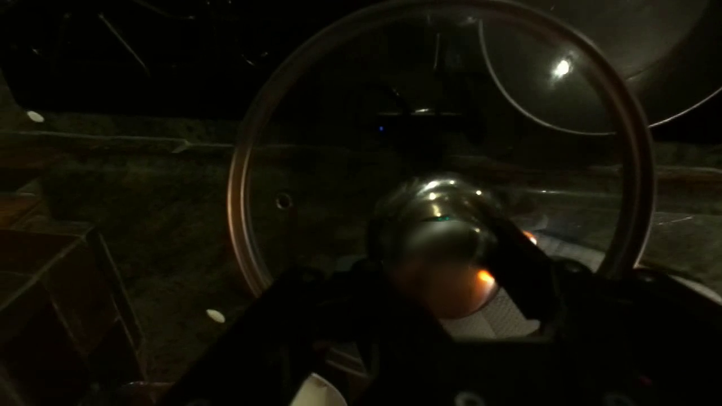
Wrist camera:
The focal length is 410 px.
<question>Judge whether the point at (464, 288) lies more than 10 inches away from the camera.
A. Yes
B. No</question>
<answer>B</answer>
<question>Please verify whether the lens is less than 31 inches from the point at (690, 65).
A. Yes
B. No</question>
<answer>A</answer>
<question>The point at (690, 65) to the point at (123, 351), how far?
A. 21.9 inches
B. 47.0 inches
C. 10.2 inches
D. 4.7 inches</question>
<answer>A</answer>
<question>Along the viewing direction, how far away is the point at (106, 207)?
A. 13.7 inches
B. 7.0 inches</question>
<answer>A</answer>
<question>Of the point at (123, 351) and the point at (75, 296), which sits deeper in the scene?
A. the point at (75, 296)
B. the point at (123, 351)</question>
<answer>B</answer>
<question>Along the viewing direction, how far away is the point at (58, 299)?
A. 8.2 inches
B. 12.9 inches</question>
<answer>B</answer>
<question>Based on this photo, what's the distance between the point at (106, 207) and the point at (612, 40)?
A. 17.0 inches
B. 8.2 inches
C. 35.6 inches</question>
<answer>A</answer>
